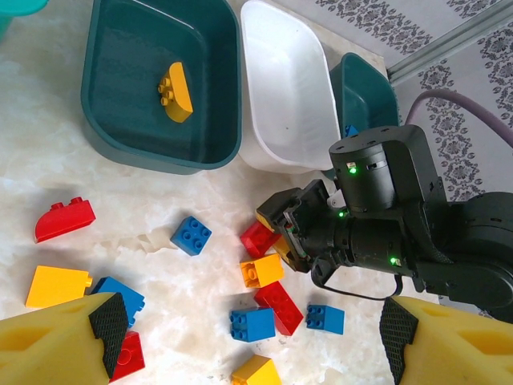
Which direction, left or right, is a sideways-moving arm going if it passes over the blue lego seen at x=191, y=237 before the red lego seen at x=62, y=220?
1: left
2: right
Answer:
1: left
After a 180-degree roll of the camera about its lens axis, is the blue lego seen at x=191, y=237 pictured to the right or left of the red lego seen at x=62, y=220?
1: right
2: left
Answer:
2: left
